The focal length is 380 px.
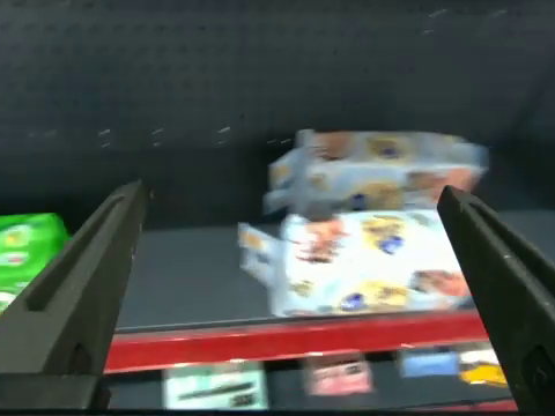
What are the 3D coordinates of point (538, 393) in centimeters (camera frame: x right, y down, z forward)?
(5.6, 4.0, 8.3)

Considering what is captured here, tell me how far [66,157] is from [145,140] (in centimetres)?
11.6

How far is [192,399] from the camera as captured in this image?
0.650 m

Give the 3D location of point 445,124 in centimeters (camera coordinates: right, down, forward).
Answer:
(25.9, -12.9, 59.5)

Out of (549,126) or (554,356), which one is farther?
(549,126)

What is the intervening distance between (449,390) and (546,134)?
0.507 metres

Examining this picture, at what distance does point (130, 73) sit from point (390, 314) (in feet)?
1.418

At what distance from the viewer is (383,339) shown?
1.359ft

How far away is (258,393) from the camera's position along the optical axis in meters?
0.677

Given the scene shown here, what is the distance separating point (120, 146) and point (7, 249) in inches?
10.53

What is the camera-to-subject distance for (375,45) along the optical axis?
1.672 feet

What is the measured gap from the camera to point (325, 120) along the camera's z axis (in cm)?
57.4

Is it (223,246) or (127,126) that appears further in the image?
(127,126)

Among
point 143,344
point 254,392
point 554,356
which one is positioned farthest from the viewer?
point 254,392

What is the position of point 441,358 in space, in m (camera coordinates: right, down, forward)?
(0.324, 0.299, 0.758)

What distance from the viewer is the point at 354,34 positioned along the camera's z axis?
1.632ft

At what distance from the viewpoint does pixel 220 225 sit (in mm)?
484

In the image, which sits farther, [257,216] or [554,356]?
[257,216]

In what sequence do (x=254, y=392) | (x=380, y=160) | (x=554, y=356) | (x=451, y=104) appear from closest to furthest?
1. (x=554, y=356)
2. (x=380, y=160)
3. (x=451, y=104)
4. (x=254, y=392)

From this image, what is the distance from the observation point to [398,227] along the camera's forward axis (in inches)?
14.42

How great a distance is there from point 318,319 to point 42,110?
0.448 meters

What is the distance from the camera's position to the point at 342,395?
0.722 meters

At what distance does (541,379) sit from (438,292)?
32.2cm
